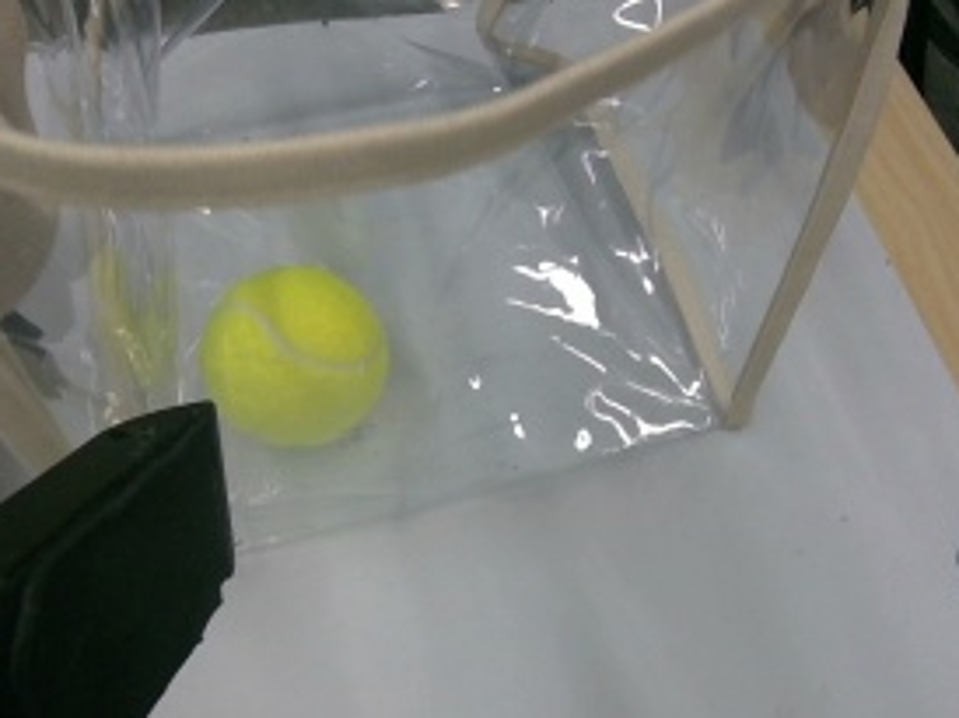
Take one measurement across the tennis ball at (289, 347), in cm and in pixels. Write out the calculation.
Actual size ≈ 6.3 cm
Endpoints: (256, 279), (335, 439)
Size in pixels = sqrt((335 - 256)^2 + (439 - 279)^2) = 178 px
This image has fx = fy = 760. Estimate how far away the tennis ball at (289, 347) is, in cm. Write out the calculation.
Distance from the camera = focal length * actual size / size in pixels = 760 * 6.3 / 178 = 26.9 cm
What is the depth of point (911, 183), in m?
0.433
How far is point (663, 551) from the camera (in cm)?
31.0
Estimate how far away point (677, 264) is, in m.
0.364
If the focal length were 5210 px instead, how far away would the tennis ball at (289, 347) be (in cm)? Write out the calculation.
Distance from the camera = focal length * actual size / size in pixels = 5210 * 6.3 / 178 = 184.4 cm
